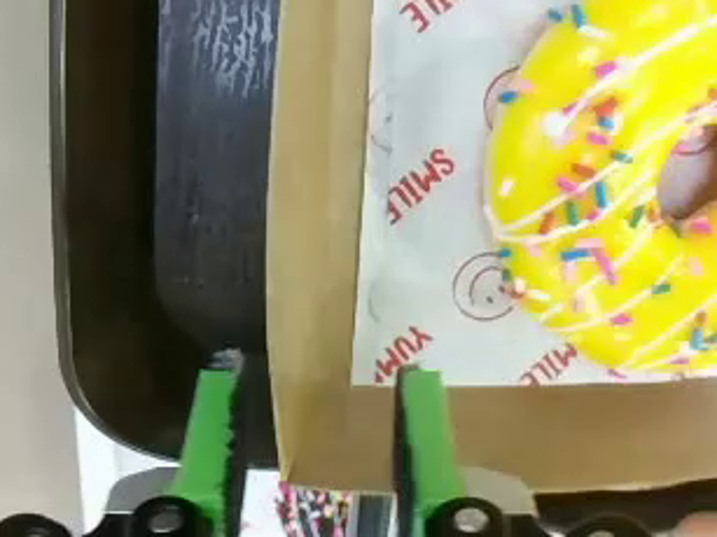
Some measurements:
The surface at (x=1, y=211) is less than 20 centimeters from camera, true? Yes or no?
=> No
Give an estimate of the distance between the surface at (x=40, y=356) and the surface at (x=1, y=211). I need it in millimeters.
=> The 3D distance between the surface at (x=40, y=356) and the surface at (x=1, y=211) comes to 85 millimeters.
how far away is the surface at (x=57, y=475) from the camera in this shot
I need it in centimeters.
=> Seen from the camera, the surface at (x=57, y=475) lies at a depth of 47.2 centimeters.
